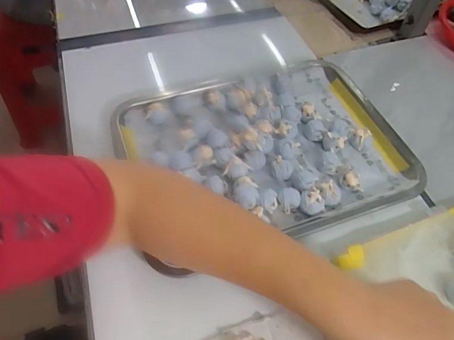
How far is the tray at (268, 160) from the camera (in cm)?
45.5
